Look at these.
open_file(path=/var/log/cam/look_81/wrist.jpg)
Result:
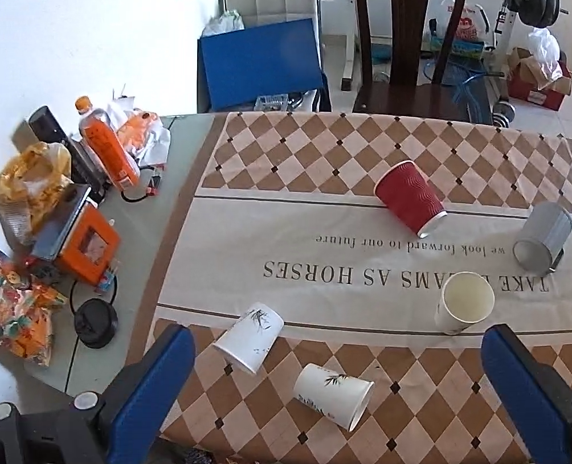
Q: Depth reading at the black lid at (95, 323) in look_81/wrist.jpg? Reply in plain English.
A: Approximately 54.1 cm.
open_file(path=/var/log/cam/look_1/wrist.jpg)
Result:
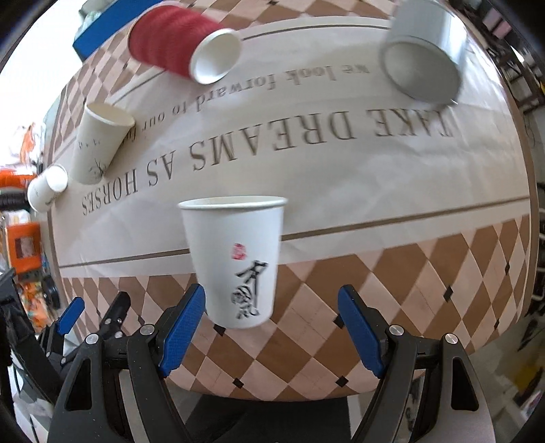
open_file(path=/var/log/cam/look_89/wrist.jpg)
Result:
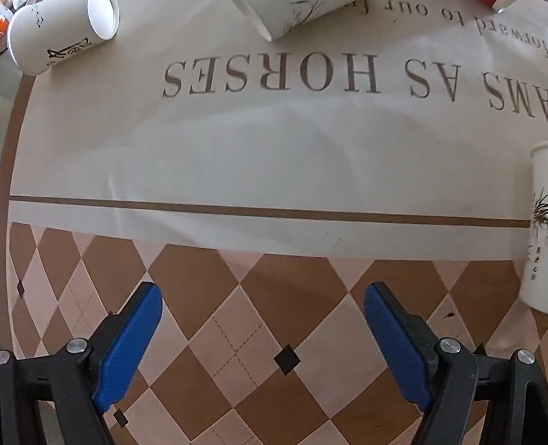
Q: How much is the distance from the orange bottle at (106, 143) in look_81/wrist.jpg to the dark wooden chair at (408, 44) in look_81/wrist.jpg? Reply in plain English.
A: Looks like 116.8 cm.
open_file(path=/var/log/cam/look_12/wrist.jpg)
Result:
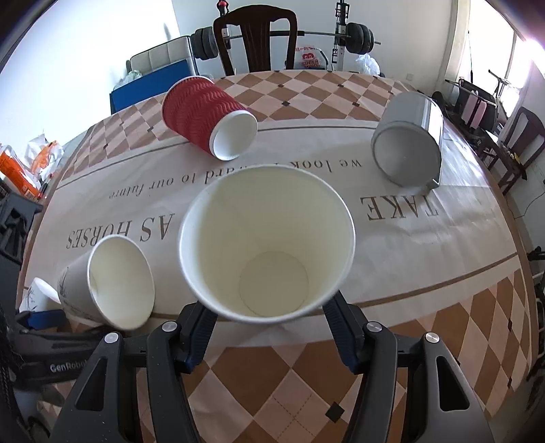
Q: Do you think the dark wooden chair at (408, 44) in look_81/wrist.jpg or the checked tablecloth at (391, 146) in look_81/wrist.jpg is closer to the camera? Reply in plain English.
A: It looks like the checked tablecloth is nearer.
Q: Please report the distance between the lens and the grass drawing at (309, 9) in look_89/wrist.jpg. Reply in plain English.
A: It's 13.6 cm away.
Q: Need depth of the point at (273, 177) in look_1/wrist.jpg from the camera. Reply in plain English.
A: The depth is 17.5 cm.
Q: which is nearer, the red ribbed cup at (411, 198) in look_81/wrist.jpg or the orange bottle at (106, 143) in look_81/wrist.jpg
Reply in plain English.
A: The red ribbed cup sits closer.
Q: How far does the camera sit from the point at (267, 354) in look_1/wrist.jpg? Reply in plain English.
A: Its depth is about 19.3 cm.
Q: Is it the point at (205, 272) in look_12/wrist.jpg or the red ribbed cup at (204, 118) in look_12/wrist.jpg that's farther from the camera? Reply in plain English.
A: It's the red ribbed cup at (204, 118) in look_12/wrist.jpg.
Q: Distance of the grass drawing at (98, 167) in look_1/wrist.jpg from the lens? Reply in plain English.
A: The depth is 17.9 cm.
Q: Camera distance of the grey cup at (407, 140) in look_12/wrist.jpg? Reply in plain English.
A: Depth: 15.5 cm.
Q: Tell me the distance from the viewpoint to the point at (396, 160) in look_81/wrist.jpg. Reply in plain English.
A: Somewhere near 66.9 cm.
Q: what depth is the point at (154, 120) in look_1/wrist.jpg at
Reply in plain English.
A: The depth is 19.1 cm.
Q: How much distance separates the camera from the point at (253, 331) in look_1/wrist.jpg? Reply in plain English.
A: 19.3 cm, roughly.
